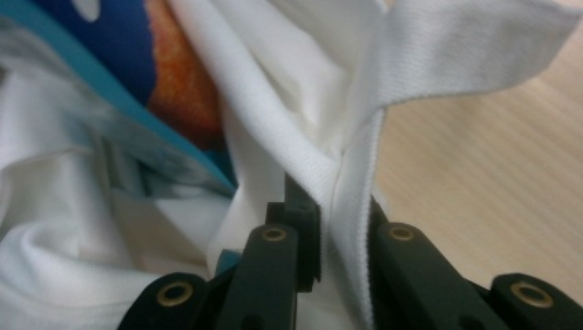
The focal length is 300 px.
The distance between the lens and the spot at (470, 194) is 7 inches.
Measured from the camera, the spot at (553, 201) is 6 inches away.
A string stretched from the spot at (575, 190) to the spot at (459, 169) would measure 2 inches.
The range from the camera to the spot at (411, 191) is 7 inches.
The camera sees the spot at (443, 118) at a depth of 7 inches.
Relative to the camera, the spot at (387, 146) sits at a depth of 7 inches.
